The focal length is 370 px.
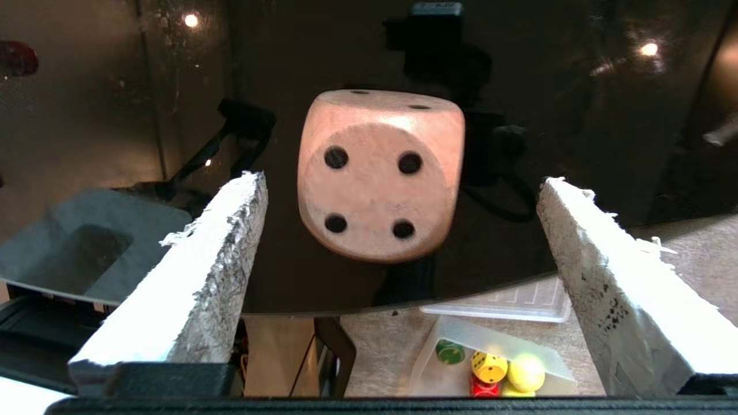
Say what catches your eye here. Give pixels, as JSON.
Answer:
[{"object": "clear box", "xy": [455, 339]}, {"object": "tan die", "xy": [380, 173]}]

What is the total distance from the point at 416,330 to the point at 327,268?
582 millimetres

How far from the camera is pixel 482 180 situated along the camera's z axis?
0.519 ft

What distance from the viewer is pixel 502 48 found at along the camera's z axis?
14.1 centimetres

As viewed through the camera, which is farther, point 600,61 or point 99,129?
point 99,129

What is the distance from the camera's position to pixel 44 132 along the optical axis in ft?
0.579

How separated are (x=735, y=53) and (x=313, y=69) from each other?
6.16 inches

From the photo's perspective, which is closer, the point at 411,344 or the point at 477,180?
the point at 477,180

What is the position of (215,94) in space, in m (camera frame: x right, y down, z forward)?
(-0.067, -0.051, 0.161)

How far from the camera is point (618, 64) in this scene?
13.7 cm

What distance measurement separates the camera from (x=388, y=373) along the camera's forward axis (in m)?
0.763

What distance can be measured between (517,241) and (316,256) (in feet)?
0.307

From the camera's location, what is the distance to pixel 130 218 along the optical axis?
0.187m

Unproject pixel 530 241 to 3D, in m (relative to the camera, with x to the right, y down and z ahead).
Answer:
(0.072, 0.014, 0.164)

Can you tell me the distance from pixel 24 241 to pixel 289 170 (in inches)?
6.22

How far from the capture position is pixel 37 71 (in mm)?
167

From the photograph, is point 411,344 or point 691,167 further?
point 411,344

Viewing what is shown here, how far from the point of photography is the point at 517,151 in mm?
152
